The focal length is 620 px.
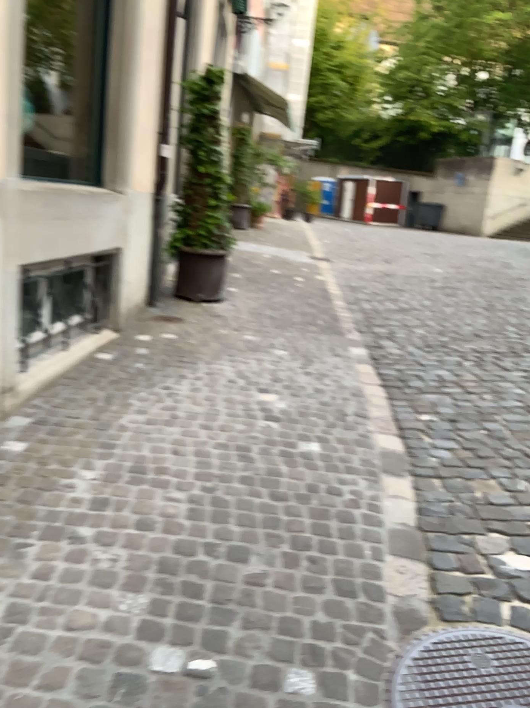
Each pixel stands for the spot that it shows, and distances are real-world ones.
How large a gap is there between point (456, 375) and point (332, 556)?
101 inches

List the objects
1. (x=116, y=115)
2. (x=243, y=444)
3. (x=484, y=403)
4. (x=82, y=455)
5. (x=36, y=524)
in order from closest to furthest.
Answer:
(x=36, y=524), (x=82, y=455), (x=243, y=444), (x=484, y=403), (x=116, y=115)

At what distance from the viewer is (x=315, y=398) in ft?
12.9

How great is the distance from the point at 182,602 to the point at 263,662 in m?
0.35

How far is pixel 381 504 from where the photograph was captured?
2781 mm

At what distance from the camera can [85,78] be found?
4.43 metres

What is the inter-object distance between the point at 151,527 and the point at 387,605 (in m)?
0.92

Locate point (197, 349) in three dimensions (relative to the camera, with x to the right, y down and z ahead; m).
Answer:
(-0.51, -0.04, 4.63)

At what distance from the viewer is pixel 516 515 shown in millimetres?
2737

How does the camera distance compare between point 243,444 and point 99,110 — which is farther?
point 99,110

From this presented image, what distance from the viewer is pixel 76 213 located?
3.65 meters

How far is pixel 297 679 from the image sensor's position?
1.80 m

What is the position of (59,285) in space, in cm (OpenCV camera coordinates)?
(-131, -43, 394)

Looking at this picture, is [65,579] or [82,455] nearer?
[65,579]

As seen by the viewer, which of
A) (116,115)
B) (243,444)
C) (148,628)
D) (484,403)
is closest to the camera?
(148,628)

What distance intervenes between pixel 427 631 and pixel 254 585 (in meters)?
0.60

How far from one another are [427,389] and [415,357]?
73cm

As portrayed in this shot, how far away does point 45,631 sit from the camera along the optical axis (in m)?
1.87

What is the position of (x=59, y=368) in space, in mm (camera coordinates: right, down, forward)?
(-1271, 94, 3829)

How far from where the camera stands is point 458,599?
87.5 inches

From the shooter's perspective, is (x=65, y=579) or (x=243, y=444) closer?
(x=65, y=579)

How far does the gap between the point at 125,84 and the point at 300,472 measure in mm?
2973

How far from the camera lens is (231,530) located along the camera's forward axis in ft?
8.09
